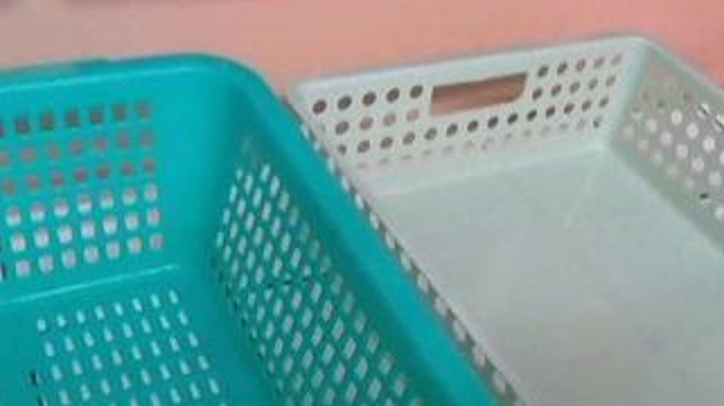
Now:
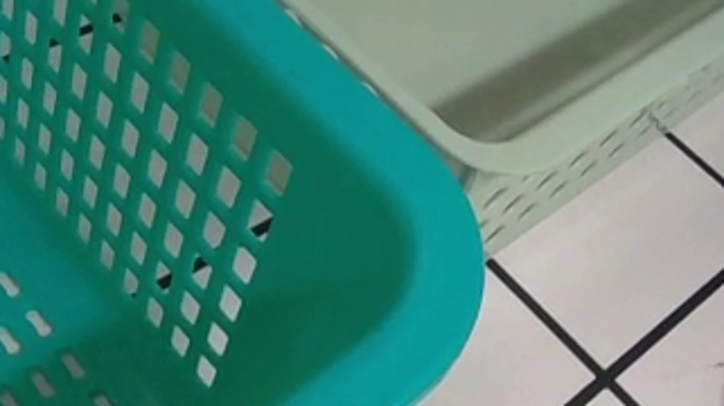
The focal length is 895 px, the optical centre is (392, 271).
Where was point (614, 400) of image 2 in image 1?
out of view
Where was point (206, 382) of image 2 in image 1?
out of view
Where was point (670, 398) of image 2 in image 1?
out of view
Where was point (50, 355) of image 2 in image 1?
out of view
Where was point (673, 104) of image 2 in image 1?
out of view
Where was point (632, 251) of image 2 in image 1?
out of view
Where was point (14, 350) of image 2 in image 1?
out of view
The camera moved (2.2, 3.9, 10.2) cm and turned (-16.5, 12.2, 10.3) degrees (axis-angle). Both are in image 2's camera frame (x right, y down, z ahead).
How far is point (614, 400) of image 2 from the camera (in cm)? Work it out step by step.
Match in image 1: out of view, so can't triangulate
Depth ≈ 26.2 cm
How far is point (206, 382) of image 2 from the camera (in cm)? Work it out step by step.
Match in image 1: out of view, so can't triangulate
Depth ≈ 22.3 cm
